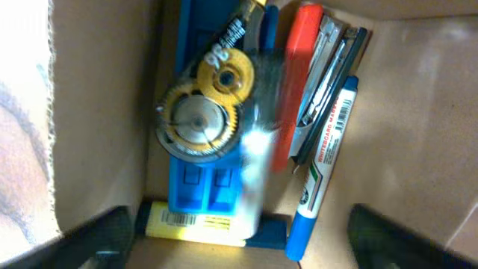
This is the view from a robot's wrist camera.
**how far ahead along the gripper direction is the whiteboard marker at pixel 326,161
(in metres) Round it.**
Approx. 0.07 metres

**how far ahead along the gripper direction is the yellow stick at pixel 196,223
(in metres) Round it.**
Approx. 0.07 metres

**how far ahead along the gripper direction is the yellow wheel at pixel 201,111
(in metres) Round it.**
Approx. 0.05 metres

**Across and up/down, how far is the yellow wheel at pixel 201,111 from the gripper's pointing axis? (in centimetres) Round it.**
Left: 2 centimetres, up: 3 centimetres

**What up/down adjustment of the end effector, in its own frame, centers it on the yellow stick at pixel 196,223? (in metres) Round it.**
Down: 0.07 metres

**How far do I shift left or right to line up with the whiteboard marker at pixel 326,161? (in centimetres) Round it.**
Right: 6 centimetres

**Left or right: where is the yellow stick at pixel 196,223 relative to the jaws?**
Left

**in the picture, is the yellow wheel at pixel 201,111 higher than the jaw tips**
Yes

